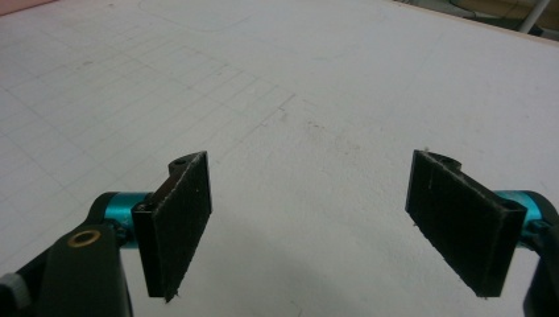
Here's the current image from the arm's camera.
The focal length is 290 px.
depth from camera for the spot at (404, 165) 19.4 cm
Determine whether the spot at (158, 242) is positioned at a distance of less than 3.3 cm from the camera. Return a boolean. false
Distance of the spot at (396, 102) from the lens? 24.1 cm
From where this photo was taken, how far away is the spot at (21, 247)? 14.8 cm
